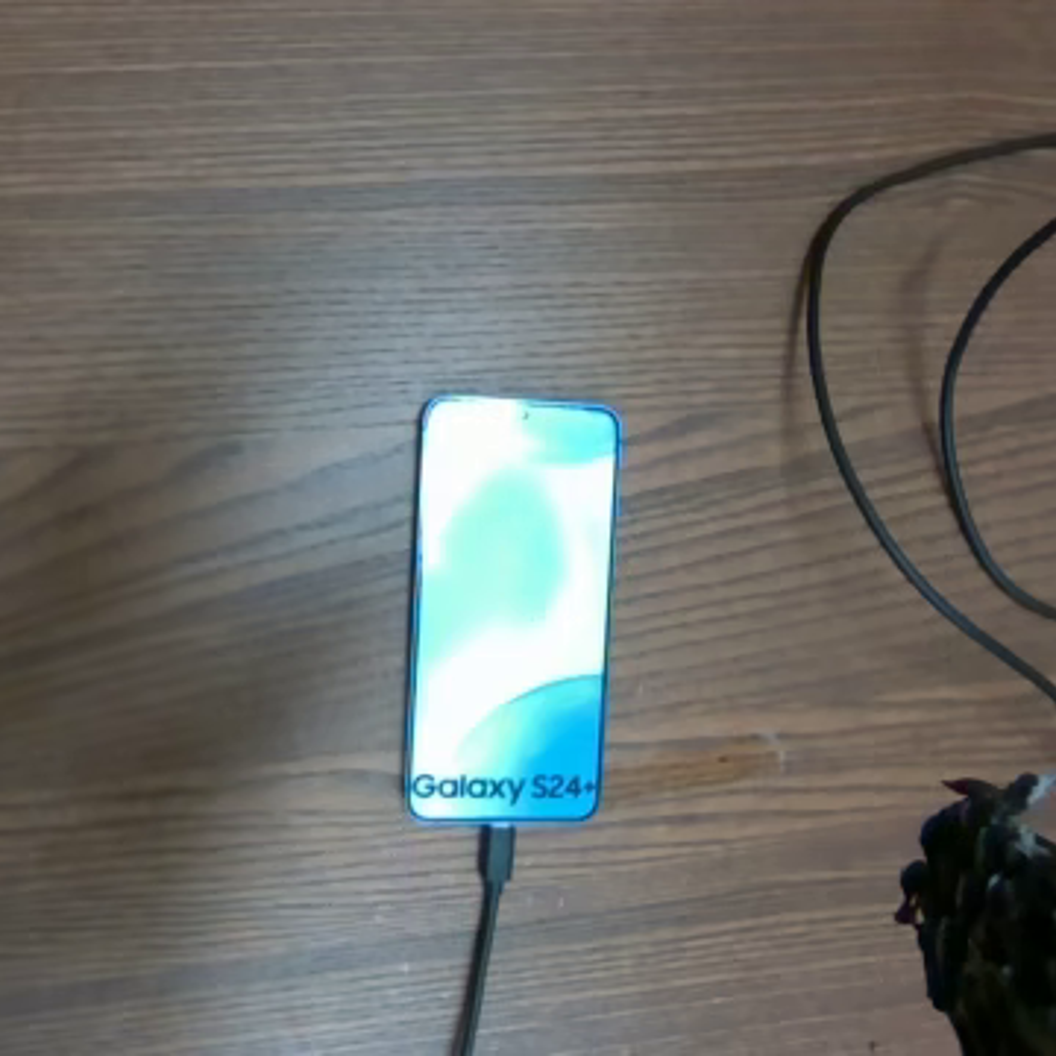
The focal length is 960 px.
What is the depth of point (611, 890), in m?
0.37
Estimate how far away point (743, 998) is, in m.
0.38
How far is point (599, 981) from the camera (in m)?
0.37
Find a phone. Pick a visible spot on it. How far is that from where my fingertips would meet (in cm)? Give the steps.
Where the fingertips would meet: pixel (397, 867), depth ~ 9.5 cm
Phone: pixel (517, 456), depth ~ 35.3 cm
Forward = object depth - fingertip depth = 35.3 - 9.5 = 25.8 cm
Right of the fingertips ~ 4.2 cm
Down from the fingertips ~ -6.1 cm
Total distance = sqrt(forward**2 + right**2 + down**2) = sqrt(25.8**2 + 4.2**2 + (-6.1)**2) = 26.8 cm
